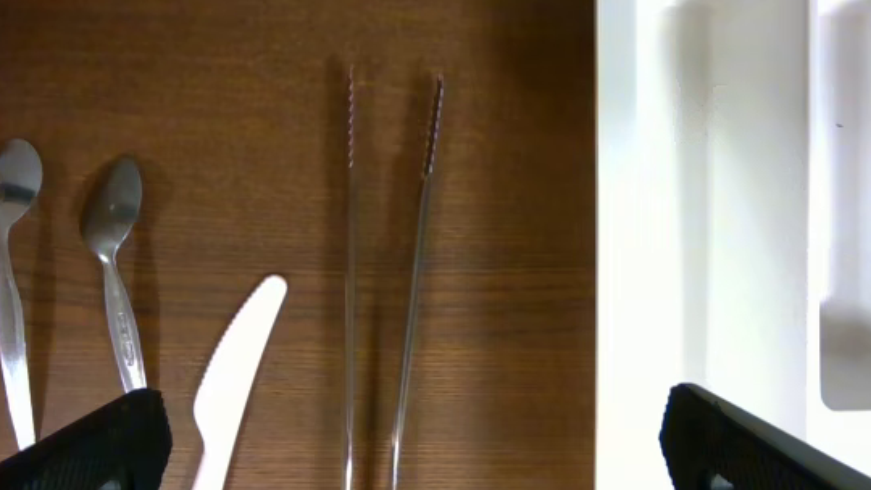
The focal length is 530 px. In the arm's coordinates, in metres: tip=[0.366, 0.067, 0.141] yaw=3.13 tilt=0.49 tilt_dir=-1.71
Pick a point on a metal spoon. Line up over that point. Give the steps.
Metal spoon: pixel (7, 186)
Going straight down, the gripper lands at: (393, 312)
Error right in the image ≈ -0.173 m
Error up in the image ≈ 0.055 m
Image right, in the arm's axes = (cos(yaw), sin(yaw)) = (cos(3.13), sin(3.13)) = (-1.000, 0.012)
Image up, in the arm's axes = (-sin(yaw), cos(yaw)) = (-0.012, -1.000)
Move = error right * image right + error up * image up = -0.173 * (-1.000, 0.012) + 0.055 * (-0.012, -1.000) = (0.172, -0.057) m
New position = tip + move = (0.366, 0.067) + (0.172, -0.057) = (0.538, 0.010) m
Distance to move = sqrt(0.172^2 + (-0.057)^2) = 0.181 m
Lined up to begin with (within 0.02 m)? 0.181 >= 0.02, so no
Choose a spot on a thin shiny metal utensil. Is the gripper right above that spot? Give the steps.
Thin shiny metal utensil: pixel (437, 107)
Going straight down, the gripper lands at: (393, 312)
Error right in the image ≈ 0.020 m
Error up in the image ≈ 0.096 m
Image right, in the arm's axes = (cos(yaw), sin(yaw)) = (cos(3.13), sin(3.13)) = (-1.000, 0.012)
Image up, in the arm's axes = (-sin(yaw), cos(yaw)) = (-0.012, -1.000)
Move = error right * image right + error up * image up = 0.020 * (-1.000, 0.012) + 0.096 * (-0.012, -1.000) = (-0.021, -0.096) m
New position = tip + move = (0.366, 0.067) + (-0.021, -0.096) = (0.345, -0.029) m
Distance to move = sqrt((-0.021)^2 + (-0.096)^2) = 0.098 m
Lined up (within 0.02 m)? 0.098 >= 0.02, so no
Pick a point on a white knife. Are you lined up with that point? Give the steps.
White knife: pixel (226, 387)
Going straight down, the gripper lands at: (393, 312)
Error right in the image ≈ -0.076 m
Error up in the image ≈ -0.035 m
Image right, in the arm's axes = (cos(yaw), sin(yaw)) = (cos(3.13), sin(3.13)) = (-1.000, 0.012)
Image up, in the arm's axes = (-sin(yaw), cos(yaw)) = (-0.012, -1.000)
Move = error right * image right + error up * image up = -0.076 * (-1.000, 0.012) + (-0.035) * (-0.012, -1.000) = (0.076, 0.034) m
New position = tip + move = (0.366, 0.067) + (0.076, 0.034) = (0.442, 0.101) m
Distance to move = sqrt(0.076^2 + 0.034^2) = 0.083 m
Lined up (within 0.02 m)? 0.083 >= 0.02, so no
